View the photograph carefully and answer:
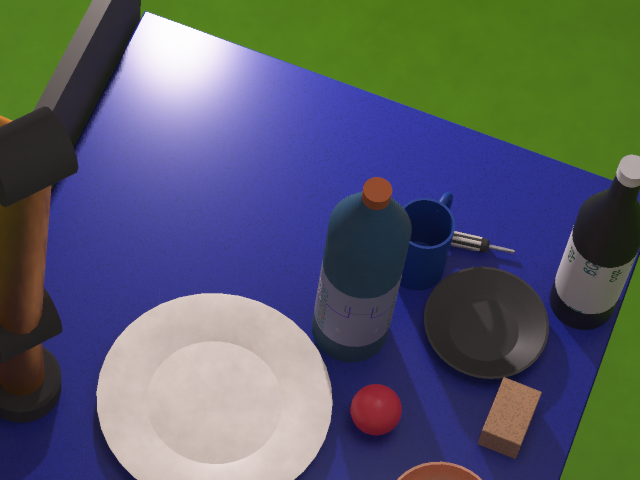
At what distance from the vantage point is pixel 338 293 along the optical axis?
2448 mm

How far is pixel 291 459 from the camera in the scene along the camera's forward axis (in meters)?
2.496

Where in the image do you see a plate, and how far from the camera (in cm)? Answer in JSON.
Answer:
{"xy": [214, 392], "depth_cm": 253.8}

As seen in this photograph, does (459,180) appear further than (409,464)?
Yes

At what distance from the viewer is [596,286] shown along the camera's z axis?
252.7 cm

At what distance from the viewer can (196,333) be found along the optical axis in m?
2.569

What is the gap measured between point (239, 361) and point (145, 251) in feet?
0.584

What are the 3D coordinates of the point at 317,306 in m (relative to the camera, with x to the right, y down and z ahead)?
(-0.003, 0.074, 2.528)

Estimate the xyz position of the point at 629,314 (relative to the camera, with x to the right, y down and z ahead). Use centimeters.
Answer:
(49.5, 11.9, 363.1)

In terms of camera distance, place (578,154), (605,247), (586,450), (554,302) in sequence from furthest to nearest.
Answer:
(578,154) > (586,450) > (554,302) > (605,247)

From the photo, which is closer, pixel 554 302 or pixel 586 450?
pixel 554 302

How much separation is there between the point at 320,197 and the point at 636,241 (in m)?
0.409

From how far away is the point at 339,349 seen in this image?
2552 mm

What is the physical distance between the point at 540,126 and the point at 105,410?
1.472 meters

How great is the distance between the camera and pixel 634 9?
3.927m

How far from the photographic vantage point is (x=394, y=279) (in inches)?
95.66

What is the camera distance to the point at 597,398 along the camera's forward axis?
3.553 meters

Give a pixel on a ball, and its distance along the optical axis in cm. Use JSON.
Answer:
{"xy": [376, 409], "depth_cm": 248.8}

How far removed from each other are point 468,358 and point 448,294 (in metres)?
0.080
